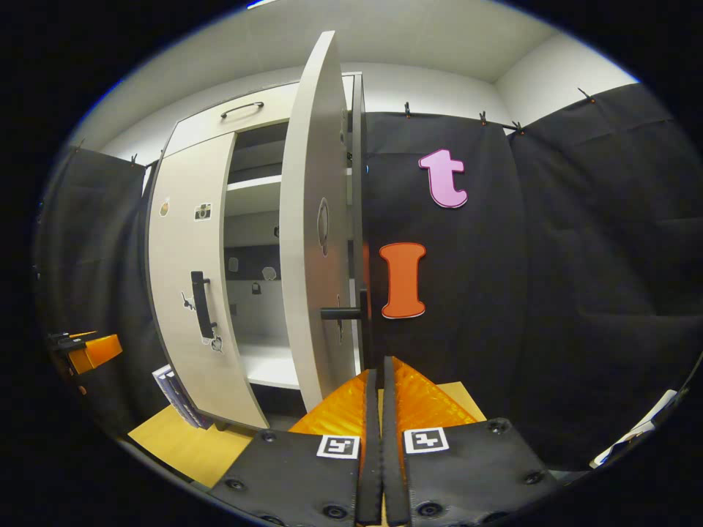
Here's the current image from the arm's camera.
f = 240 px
(1) Which is further off, the spot at pixel (458, 293) or the spot at pixel (259, 110)?
Solution: spot at pixel (458, 293)
(2) Estimate the distance from the camera to the spot at pixel (486, 336). Use centimetres.
Solution: 74.9
(3) The spot at pixel (466, 342) and the spot at pixel (572, 255): which is further from the camera?
Solution: spot at pixel (466, 342)
(4) From where this photo was taken, how far away is the spot at pixel (564, 174)? Use centimetres.
Solution: 51.3
(5) Now find how far the spot at pixel (466, 342) is from the spot at pixel (564, 174). Use centimetres.
Solution: 81.9
